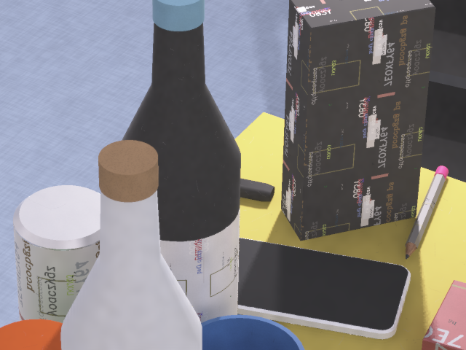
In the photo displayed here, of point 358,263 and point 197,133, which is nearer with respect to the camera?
point 197,133

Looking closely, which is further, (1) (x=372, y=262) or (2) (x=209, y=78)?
(2) (x=209, y=78)

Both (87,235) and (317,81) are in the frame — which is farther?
(317,81)

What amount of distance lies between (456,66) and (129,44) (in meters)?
0.76

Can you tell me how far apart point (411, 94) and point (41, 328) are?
0.35m

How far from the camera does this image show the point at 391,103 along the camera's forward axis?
132.8 cm

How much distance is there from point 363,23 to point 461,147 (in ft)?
3.87

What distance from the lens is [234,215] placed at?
1147 millimetres

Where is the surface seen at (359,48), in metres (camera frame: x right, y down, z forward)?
(0.087, -0.087, 1.290)

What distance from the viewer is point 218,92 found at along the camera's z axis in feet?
9.29

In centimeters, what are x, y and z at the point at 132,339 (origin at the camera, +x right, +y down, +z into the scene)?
(-5.2, 8.5, 97.3)

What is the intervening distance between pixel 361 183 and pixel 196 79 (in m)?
0.30

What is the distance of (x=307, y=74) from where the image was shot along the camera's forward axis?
4.231 ft

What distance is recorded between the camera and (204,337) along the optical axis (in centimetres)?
114.9

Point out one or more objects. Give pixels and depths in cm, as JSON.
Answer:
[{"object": "box", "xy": [354, 112], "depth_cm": 132.2}]

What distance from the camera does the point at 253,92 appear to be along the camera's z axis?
2832mm

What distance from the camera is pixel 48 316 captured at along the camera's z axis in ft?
3.96

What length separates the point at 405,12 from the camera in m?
1.29
